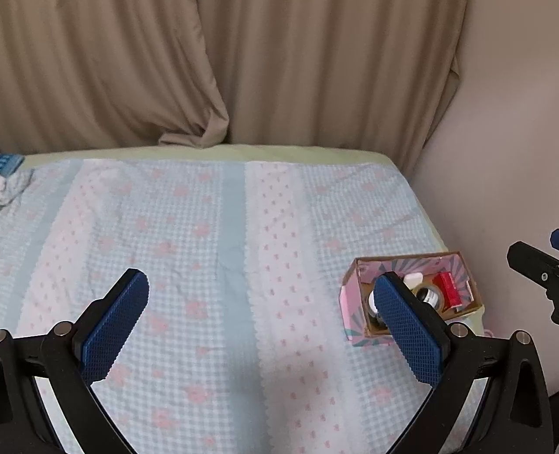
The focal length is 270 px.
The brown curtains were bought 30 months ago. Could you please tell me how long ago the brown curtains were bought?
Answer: 30 months ago
I need to know which of the spot at <224, 28> and the spot at <83, 277> is farther from the camera.
Answer: Comparing how far the spot at <224, 28> and the spot at <83, 277> are from the camera, the farther is the spot at <224, 28>.
Between the point located at <448, 288> and the pink cardboard box located at <354, 291>, how far is it? Round it.
Answer: Taking depth into account, the pink cardboard box located at <354, 291> and the point located at <448, 288> are 28 centimetres apart.
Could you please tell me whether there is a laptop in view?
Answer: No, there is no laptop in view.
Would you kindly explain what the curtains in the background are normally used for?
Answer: They are normally used to block light and give privacy.
What's the depth of the point located at <448, 288> in this frame? Round it.
Answer: The distance from the camera to the point located at <448, 288> comes out to 58 centimetres.
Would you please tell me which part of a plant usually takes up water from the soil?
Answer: The roots usually take up water from the soil.
Could you tell me how far apart the spot at <408, 388> and the spot at <83, 277> really are? Round it.
Answer: Straight-line distance, the spot at <408, 388> to the spot at <83, 277>: 79 centimetres.
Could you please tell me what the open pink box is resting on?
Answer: A patterned tablecloth
